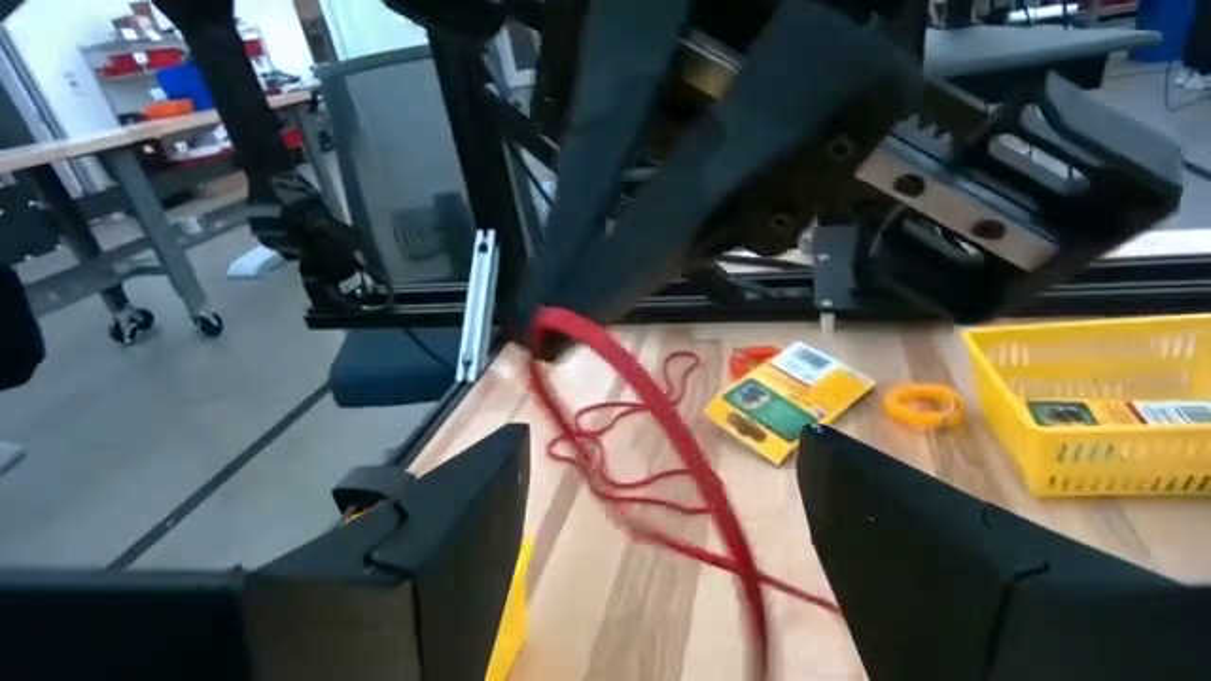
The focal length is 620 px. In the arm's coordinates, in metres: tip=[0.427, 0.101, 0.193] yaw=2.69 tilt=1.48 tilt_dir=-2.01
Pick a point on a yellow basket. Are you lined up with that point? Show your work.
Yellow basket: pixel (1138, 358)
Going straight down, the gripper lands: below the picture
Offset right in the picture ≈ 0.306 m
Offset up in the picture ≈ 0.256 m
Picture right, in the arm's axes = (cos(yaw), sin(yaw)) = (cos(2.69), sin(2.69)) = (-0.900, 0.436)
Picture up, in the arm's axes = (-sin(yaw), cos(yaw)) = (-0.436, -0.900)
Move = offset right × picture right + offset up × picture up = 0.306 × (-0.900, 0.436) + 0.256 × (-0.436, -0.900) = (-0.387, -0.097) m
New position = tip + move = (0.427, 0.101) + (-0.387, -0.097) = (0.040, 0.004) m
Distance to move = √((-0.387)² + (-0.097)²) = 0.399 m
Lined up (within 0.02 m)? 0.399 ≥ 0.02, so no
